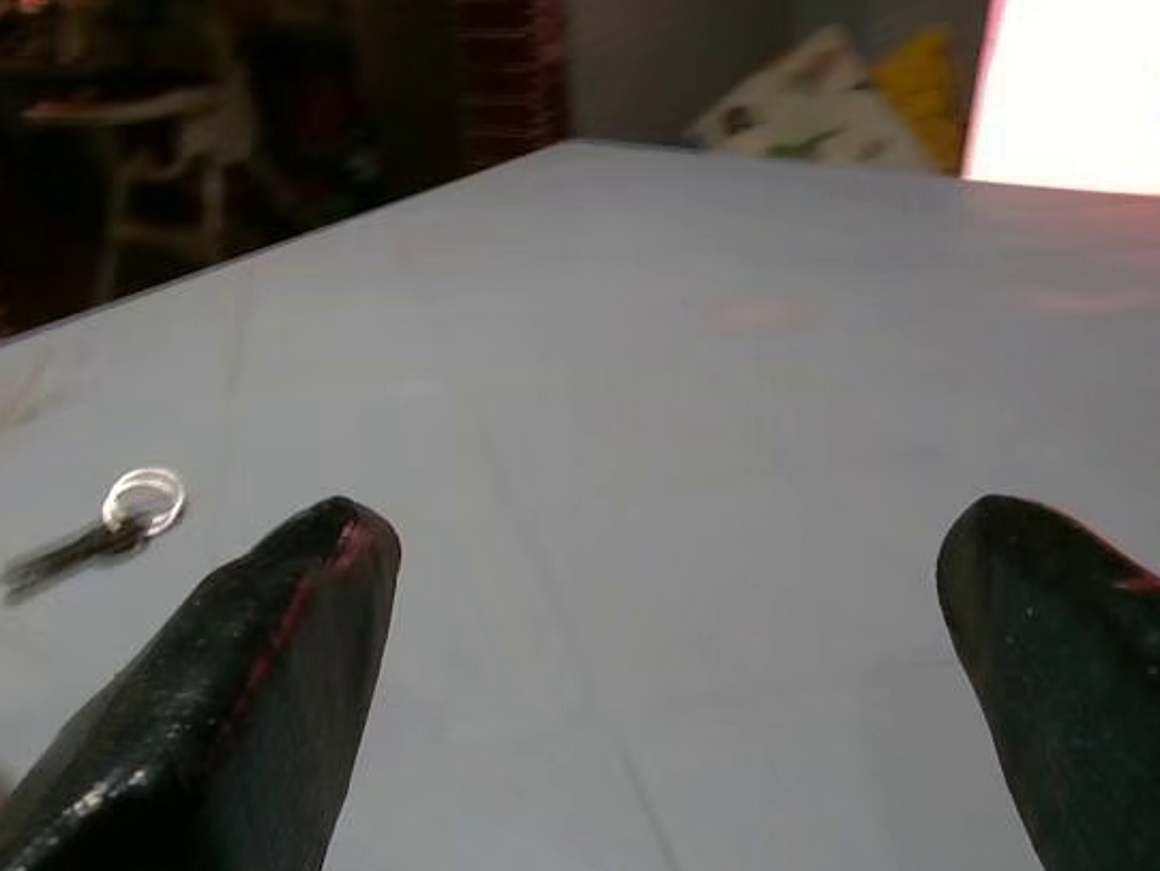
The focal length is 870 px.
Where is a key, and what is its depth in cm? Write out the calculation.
Pixel: (144, 503)
Edge pixels: (6, 601), (177, 479)
Size in pixels = √((177 - 6)² + (601 - 479)²) = 210 px
Physical size ≈ 7.6 cm
Distance from the camera = focal length × physical size / size in pixels = 870 × 7.6 / 210 = 31.5 cm
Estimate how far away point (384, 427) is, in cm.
37.8
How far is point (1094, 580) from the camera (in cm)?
7.6
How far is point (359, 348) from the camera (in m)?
0.46
